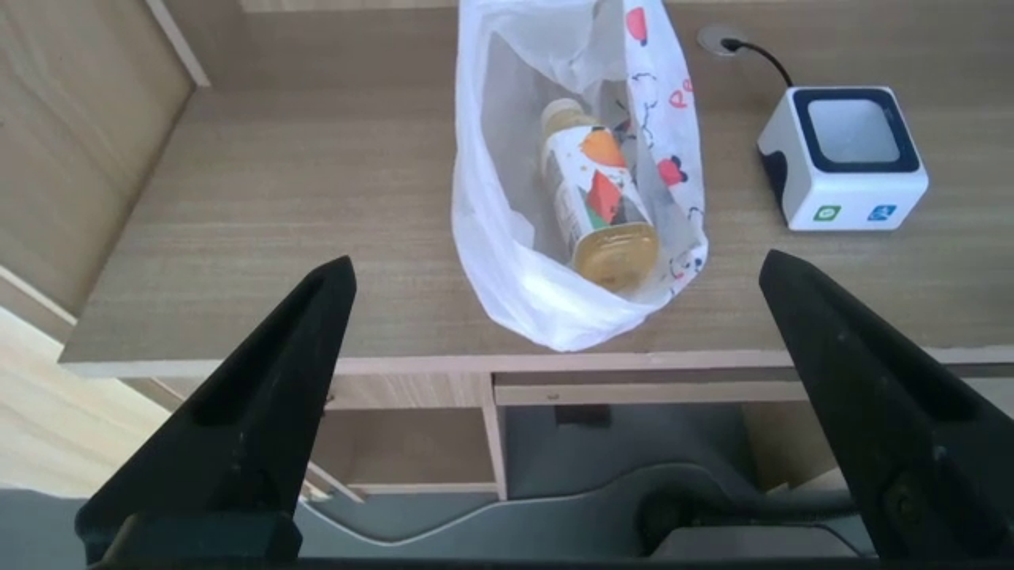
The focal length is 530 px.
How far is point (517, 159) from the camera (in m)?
0.496
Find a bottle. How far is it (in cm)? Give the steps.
Location: (610, 236)
Endpoints: (554, 208), (632, 182)
Apparent size = √((632 − 554)² + (208 − 182)²) = 82 px
Physical size ≈ 6.3 cm
Depth = focal length × physical size / apparent size = 530 × 6.3 / 82 = 40.7 cm
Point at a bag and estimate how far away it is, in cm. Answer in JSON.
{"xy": [590, 49], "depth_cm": 51.0}
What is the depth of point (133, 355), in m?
0.396
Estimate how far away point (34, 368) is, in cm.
47.7
